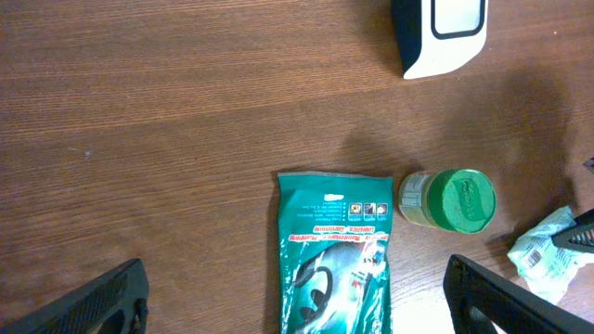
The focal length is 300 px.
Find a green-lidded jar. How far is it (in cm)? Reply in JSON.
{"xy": [446, 199], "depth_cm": 30.0}
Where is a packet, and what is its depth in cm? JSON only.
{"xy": [335, 207], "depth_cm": 34.0}
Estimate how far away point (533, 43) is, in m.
0.451
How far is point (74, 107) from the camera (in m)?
0.302
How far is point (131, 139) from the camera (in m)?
0.312
